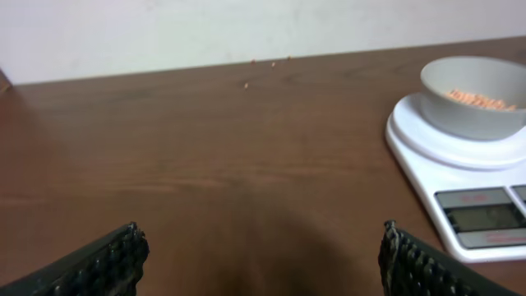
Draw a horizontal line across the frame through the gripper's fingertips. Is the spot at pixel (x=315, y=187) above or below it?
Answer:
Above.
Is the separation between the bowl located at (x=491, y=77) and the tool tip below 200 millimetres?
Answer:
No.
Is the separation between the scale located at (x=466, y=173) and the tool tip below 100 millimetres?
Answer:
No.
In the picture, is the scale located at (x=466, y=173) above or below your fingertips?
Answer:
Above.
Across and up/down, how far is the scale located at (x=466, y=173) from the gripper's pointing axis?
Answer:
Right by 204 millimetres, then down by 67 millimetres.
